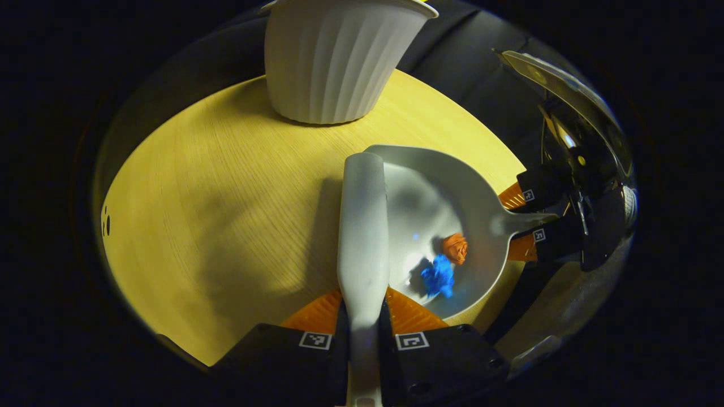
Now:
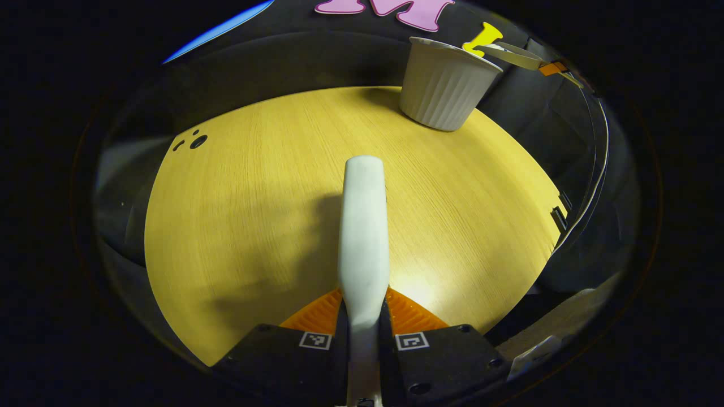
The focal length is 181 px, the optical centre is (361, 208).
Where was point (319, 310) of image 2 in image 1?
on the gripper
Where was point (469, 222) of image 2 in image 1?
hidden
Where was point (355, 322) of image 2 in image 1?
on the gripper
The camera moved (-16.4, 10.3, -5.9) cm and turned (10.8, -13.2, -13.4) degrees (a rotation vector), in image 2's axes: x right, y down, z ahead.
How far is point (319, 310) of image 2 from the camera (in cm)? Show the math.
In image 1: it moves with the camera, so can't triangulate
Estimated depth ~ 10.5 cm
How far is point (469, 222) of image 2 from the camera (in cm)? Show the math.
In image 1: hidden, so can't triangulate
Estimated depth ~ 25.2 cm
